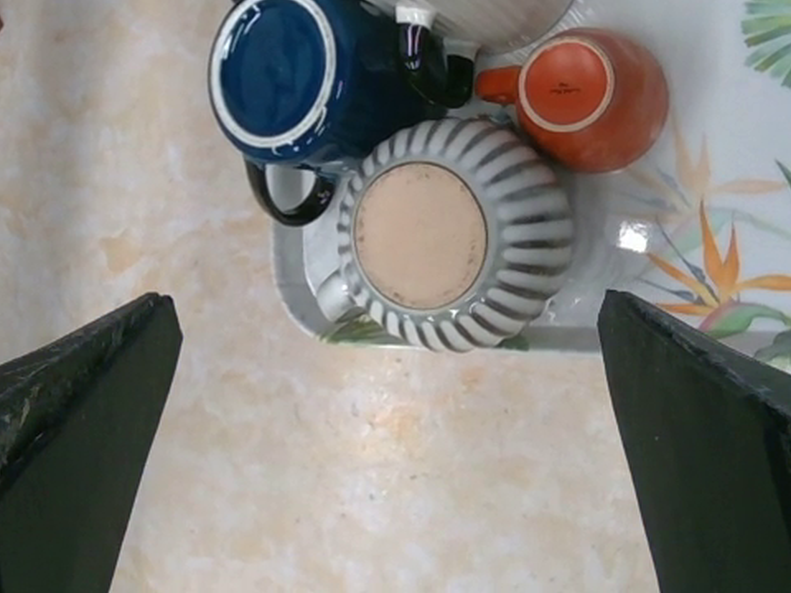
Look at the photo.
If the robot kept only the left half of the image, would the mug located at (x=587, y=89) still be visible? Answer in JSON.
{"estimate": "no"}
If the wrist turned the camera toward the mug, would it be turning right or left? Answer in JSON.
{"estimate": "right"}
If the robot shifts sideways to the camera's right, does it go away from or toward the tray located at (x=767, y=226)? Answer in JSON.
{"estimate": "toward"}
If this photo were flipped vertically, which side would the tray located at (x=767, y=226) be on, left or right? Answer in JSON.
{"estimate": "right"}
